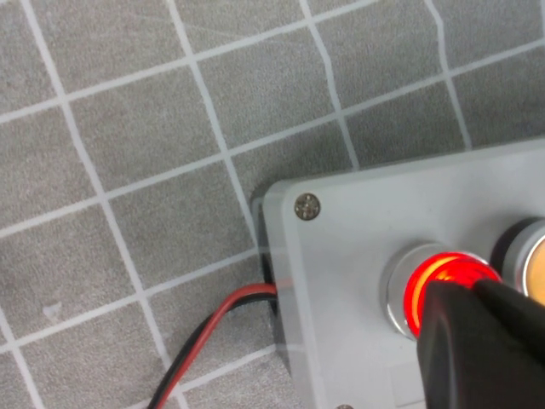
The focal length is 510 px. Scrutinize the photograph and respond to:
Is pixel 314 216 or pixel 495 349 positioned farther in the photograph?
pixel 314 216

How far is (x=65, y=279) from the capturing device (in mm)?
186

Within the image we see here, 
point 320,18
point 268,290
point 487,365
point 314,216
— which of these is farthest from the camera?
point 320,18

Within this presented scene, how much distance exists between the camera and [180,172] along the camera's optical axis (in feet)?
0.625

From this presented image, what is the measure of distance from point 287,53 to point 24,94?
9.5 centimetres

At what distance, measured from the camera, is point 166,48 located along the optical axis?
0.188 metres

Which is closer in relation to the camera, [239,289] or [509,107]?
[239,289]

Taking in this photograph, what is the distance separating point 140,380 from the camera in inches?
7.53

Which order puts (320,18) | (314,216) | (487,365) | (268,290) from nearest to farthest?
(487,365), (314,216), (268,290), (320,18)

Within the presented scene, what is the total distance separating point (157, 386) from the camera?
192 mm

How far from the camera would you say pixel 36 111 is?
182mm

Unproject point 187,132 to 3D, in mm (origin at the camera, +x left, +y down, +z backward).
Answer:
(29, -29, -190)

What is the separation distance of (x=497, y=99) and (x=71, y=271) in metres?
0.177

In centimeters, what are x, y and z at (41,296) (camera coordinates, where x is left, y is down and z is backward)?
(8.0, 3.0, -18.5)

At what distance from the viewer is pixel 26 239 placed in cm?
18.3

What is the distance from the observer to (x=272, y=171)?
195mm

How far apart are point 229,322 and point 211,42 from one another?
10.5 centimetres

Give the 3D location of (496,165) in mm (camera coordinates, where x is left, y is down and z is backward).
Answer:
(-61, -12, -139)

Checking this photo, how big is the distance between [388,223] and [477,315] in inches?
1.56

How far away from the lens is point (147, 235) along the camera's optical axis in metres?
0.190

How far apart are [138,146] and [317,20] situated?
3.24 inches

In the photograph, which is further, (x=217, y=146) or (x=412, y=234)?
(x=217, y=146)
